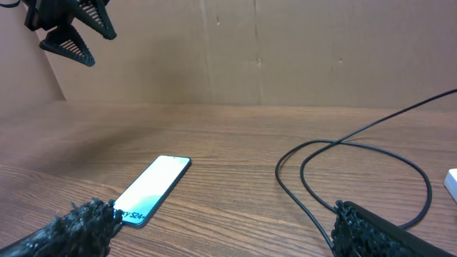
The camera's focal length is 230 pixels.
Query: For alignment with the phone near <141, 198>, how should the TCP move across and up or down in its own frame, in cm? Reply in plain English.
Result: In gripper coordinates, pointing the fingers straight at the phone near <141, 198> calls for a shift of 13.4 centimetres left and 18.1 centimetres down.
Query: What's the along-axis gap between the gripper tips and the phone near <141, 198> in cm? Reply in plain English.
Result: The axial distance from the jaws to the phone near <141, 198> is 21.0 centimetres.
